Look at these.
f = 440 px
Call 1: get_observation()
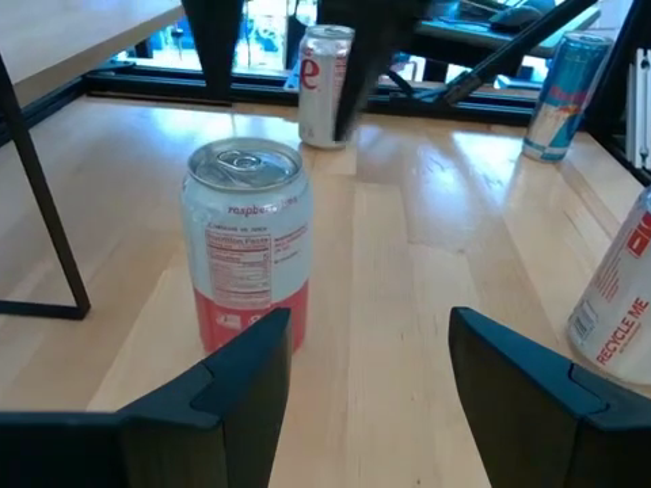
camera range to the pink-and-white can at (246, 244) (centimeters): 19.7
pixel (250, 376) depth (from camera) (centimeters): 7.0
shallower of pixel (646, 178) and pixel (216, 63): pixel (216, 63)
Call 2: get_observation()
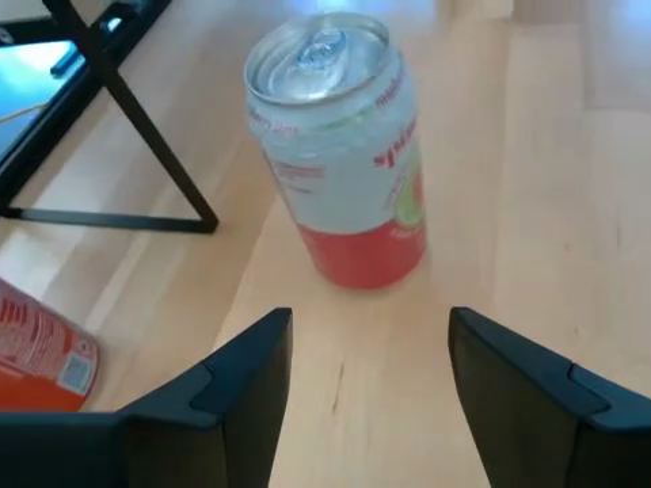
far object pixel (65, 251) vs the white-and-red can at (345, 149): pixel (65, 251)
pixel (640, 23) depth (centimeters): 30.4
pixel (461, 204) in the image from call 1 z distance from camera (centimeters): 43.0
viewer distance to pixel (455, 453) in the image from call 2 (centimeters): 18.0
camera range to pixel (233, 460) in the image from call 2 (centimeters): 6.2
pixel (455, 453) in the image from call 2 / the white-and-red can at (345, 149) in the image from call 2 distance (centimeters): 13.2
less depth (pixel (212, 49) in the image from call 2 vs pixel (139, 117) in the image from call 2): pixel (139, 117) in the image from call 2
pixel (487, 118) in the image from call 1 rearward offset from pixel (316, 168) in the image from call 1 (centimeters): 13.7
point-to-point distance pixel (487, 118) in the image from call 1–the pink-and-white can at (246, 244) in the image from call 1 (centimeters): 51.4
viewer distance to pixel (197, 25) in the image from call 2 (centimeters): 46.8
